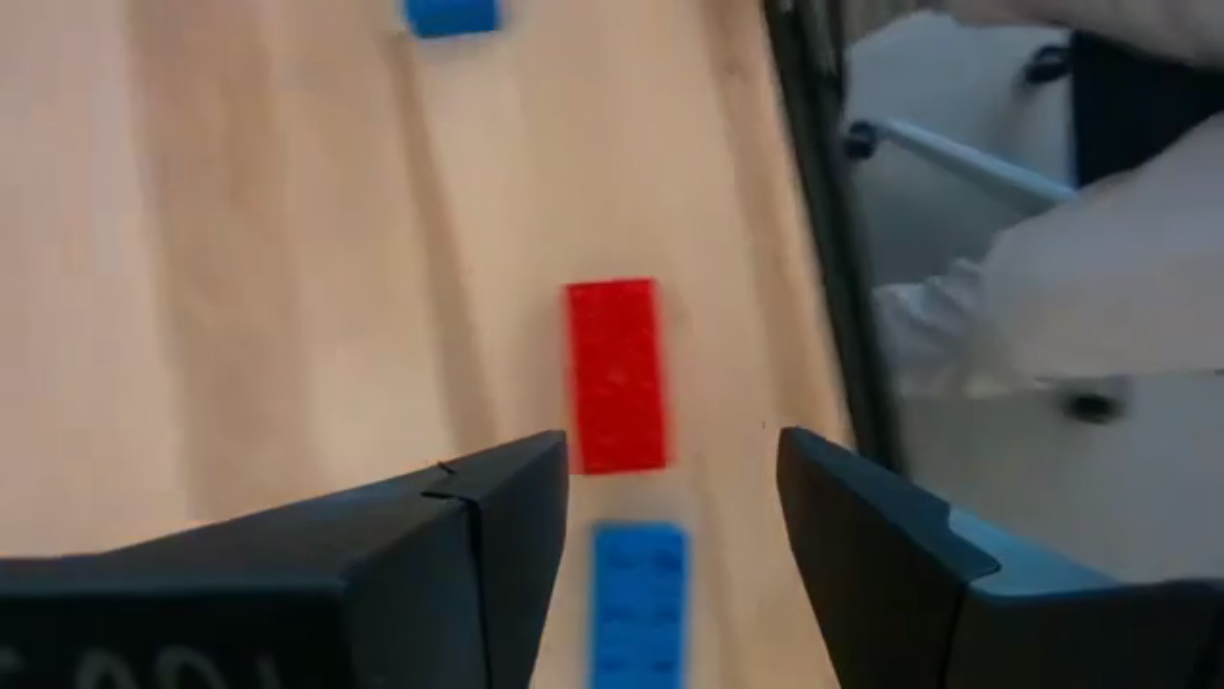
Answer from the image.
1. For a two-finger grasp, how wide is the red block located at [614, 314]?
Best guess: 3.0 cm.
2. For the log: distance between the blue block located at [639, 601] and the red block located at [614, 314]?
Best guess: 9.4 cm.
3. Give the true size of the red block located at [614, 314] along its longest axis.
Best guess, 6.4 cm.
